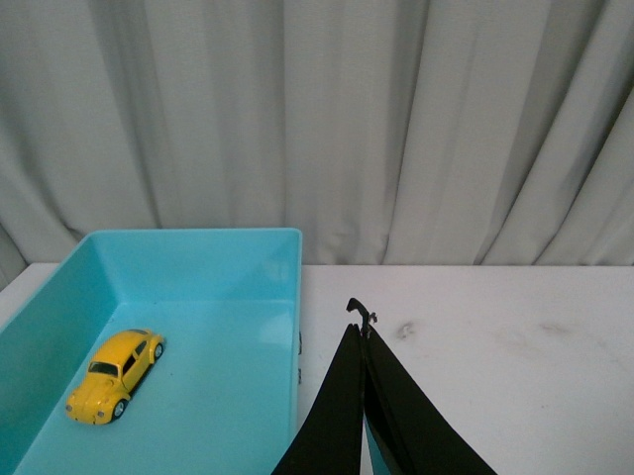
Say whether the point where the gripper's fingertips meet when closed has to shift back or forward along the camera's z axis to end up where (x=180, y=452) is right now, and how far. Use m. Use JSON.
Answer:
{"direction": "forward", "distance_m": 0.227}

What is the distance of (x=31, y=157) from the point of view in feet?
1.471

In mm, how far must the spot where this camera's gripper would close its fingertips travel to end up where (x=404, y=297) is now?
421

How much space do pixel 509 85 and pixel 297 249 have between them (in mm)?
274

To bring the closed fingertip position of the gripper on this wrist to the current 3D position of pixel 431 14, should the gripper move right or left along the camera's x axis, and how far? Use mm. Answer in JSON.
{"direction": "right", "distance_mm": 96}

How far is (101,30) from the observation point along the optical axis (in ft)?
1.196

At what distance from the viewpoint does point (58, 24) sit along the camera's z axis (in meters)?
0.361

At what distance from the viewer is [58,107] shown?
0.409 m

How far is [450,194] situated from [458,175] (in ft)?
0.088

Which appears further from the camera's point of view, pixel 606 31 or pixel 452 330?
pixel 452 330

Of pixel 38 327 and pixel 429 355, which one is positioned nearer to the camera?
pixel 38 327

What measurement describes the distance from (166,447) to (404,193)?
361 millimetres

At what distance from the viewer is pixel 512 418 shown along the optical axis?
366 mm

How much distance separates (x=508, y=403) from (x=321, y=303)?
0.751ft

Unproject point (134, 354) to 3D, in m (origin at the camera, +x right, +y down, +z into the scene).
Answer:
(-0.174, 0.107, 0.376)

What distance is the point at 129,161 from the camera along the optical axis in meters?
0.439

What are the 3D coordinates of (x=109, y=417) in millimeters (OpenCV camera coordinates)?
(-180, 151, 340)

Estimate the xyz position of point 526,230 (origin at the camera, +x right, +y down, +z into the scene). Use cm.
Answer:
(27.8, -1.7, 52.0)

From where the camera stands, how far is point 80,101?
40.2 centimetres

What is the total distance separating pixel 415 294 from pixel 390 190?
0.140 m

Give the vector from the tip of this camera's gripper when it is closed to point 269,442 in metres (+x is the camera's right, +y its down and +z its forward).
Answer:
(-0.049, 0.151, 0.237)

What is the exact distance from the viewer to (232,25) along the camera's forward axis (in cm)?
36.9

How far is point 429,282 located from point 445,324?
7.8 centimetres

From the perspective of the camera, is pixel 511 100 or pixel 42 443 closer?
pixel 42 443

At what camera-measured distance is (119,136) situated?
42.0 centimetres
